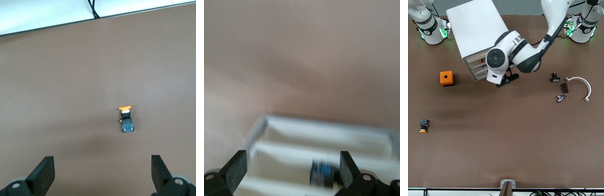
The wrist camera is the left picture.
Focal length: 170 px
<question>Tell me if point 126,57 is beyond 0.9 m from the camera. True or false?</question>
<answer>false</answer>
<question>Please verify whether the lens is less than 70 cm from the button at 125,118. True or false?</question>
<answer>true</answer>
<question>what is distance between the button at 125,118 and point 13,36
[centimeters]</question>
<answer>48.1 cm</answer>
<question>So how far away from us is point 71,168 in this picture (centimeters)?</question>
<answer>54.8 cm</answer>
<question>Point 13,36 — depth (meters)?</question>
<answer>0.606 m</answer>
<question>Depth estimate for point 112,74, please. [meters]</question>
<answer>0.533 m</answer>
